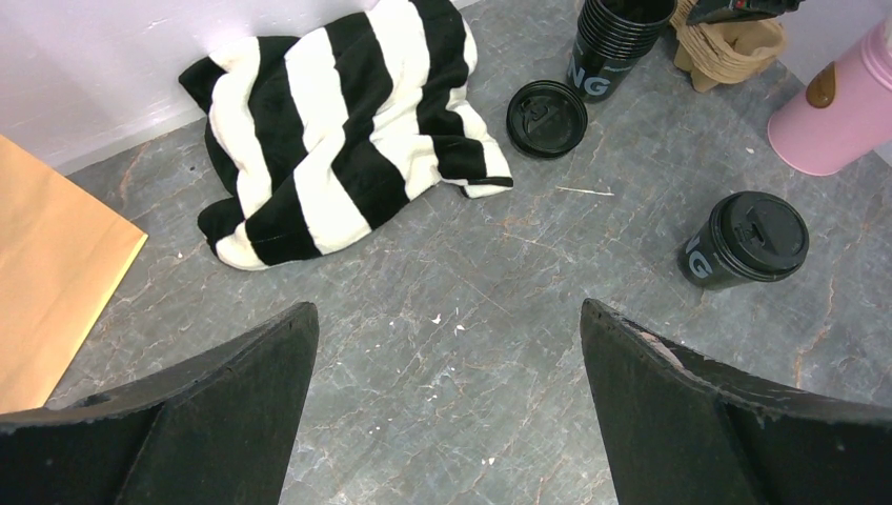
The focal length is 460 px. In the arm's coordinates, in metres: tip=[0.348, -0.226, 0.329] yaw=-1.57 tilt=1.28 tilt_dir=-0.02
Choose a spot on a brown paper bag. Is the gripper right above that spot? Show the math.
Brown paper bag: at (69, 244)
Where the gripper would land: (433, 399)
Offset right in the picture ≈ -0.317 m
Offset up in the picture ≈ 0.120 m
Picture right, in the arm's axes = (cos(yaw), sin(yaw)) = (cos(-1.57), sin(-1.57)) = (0.001, -1.000)
Picture up, in the arm's axes = (-sin(yaw), cos(yaw)) = (1.000, 0.001)
Move = offset right × picture right + offset up × picture up = -0.317 × (0.001, -1.000) + 0.120 × (1.000, 0.001) = (0.120, 0.317) m
New position = tip + move = (0.348, -0.226) + (0.120, 0.317) = (0.468, 0.091) m
Length of the move = √(0.120² + 0.317²) = 0.339 m
Lined up (within 0.02 m)? 0.339 ≥ 0.02, so no
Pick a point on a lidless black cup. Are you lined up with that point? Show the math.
Lidless black cup: at (621, 23)
Where the gripper would land: (433, 399)
Offset right in the picture ≈ 0.181 m
Offset up in the picture ≈ 0.344 m
Picture right, in the arm's axes = (cos(yaw), sin(yaw)) = (cos(-1.57), sin(-1.57)) = (0.001, -1.000)
Picture up, in the arm's axes = (-sin(yaw), cos(yaw)) = (1.000, 0.001)
Move = offset right × picture right + offset up × picture up = 0.181 × (0.001, -1.000) + 0.344 × (1.000, 0.001) = (0.344, -0.181) m
New position = tip + move = (0.348, -0.226) + (0.344, -0.181) = (0.692, -0.407) m
Length of the move = √(0.344² + (-0.181)²) = 0.389 m
Lined up (within 0.02 m)? 0.389 ≥ 0.02, so no
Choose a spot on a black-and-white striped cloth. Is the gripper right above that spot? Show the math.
Black-and-white striped cloth: at (345, 125)
Where the gripper would land: (433, 399)
Offset right in the picture ≈ -0.094 m
Offset up in the picture ≈ 0.261 m
Picture right, in the arm's axes = (cos(yaw), sin(yaw)) = (cos(-1.57), sin(-1.57)) = (0.001, -1.000)
Picture up, in the arm's axes = (-sin(yaw), cos(yaw)) = (1.000, 0.001)
Move = offset right × picture right + offset up × picture up = -0.094 × (0.001, -1.000) + 0.261 × (1.000, 0.001) = (0.261, 0.094) m
New position = tip + move = (0.348, -0.226) + (0.261, 0.094) = (0.609, -0.132) m
Length of the move = √(0.261² + 0.094²) = 0.277 m
Lined up (within 0.02 m)? 0.277 ≥ 0.02, so no
